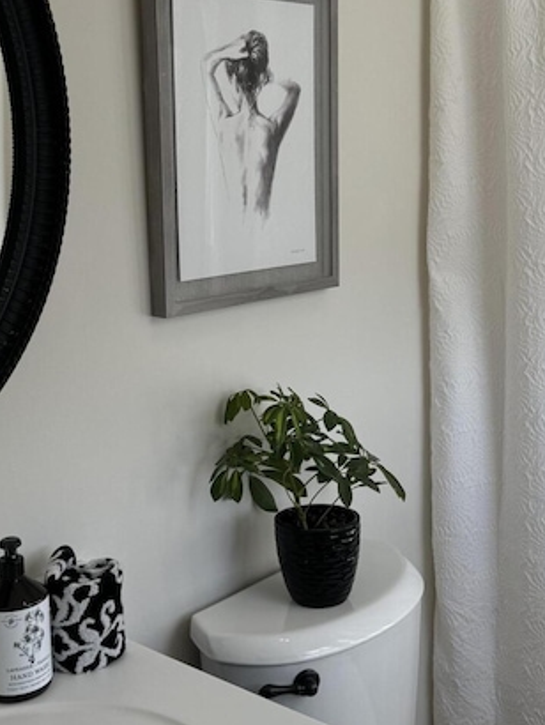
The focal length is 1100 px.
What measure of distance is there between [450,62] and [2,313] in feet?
3.29

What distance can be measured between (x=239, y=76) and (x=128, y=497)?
0.61m

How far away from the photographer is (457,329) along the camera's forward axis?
1.99 m

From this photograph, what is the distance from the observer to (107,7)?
138 cm

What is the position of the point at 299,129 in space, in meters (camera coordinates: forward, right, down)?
(1.68, 0.04, -0.36)

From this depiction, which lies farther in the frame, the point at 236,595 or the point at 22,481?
the point at 236,595

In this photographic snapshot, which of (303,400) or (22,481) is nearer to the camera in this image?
(22,481)

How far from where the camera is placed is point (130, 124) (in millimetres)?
1433

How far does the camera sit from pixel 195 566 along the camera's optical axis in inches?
63.6

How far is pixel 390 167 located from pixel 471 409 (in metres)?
0.46

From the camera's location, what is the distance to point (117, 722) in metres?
1.24

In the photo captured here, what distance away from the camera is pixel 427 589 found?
213 cm

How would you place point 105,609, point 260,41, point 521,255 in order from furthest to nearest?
point 521,255 → point 260,41 → point 105,609

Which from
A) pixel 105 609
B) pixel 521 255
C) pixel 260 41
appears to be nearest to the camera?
pixel 105 609

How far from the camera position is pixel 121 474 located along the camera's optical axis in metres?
1.49

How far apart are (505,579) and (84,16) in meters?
1.26

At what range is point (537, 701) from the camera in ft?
6.70

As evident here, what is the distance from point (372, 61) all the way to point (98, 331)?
0.73m

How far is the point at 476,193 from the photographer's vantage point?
1952mm

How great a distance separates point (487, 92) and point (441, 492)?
2.38ft

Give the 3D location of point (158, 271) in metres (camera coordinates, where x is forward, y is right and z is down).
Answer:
(1.49, -0.15, -0.12)

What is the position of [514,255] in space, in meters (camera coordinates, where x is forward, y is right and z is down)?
(1.90, 0.42, -0.19)
